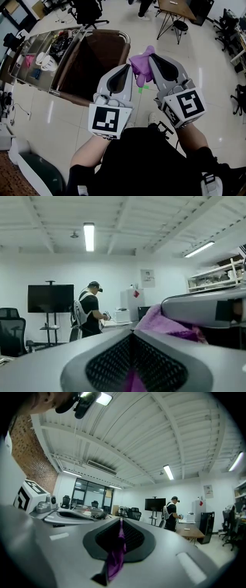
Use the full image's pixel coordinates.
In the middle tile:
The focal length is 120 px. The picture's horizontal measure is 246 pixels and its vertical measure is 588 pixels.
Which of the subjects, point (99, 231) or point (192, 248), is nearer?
point (99, 231)

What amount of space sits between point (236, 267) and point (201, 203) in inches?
85.27

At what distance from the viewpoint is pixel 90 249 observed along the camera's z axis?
291.3 cm

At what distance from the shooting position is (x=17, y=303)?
9.919 feet

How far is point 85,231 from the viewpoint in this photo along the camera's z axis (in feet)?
6.865

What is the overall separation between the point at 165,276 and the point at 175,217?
215.6 centimetres

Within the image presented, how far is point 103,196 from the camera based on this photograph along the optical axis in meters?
1.696

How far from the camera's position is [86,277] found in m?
3.616

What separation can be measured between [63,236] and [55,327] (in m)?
2.369

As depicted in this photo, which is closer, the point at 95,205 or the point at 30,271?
the point at 95,205

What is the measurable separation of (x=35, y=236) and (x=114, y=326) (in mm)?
2976

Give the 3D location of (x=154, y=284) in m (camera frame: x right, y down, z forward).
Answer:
(1.043, -0.287, 4.083)

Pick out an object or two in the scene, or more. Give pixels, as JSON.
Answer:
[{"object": "person", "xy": [89, 308]}]

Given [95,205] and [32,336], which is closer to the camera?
[95,205]

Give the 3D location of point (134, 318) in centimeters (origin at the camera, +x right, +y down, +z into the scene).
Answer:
(30.7, 67.6, 340.9)

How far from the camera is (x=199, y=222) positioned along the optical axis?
2.388 m

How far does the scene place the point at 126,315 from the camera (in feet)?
9.372

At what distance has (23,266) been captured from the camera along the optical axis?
3.083 meters
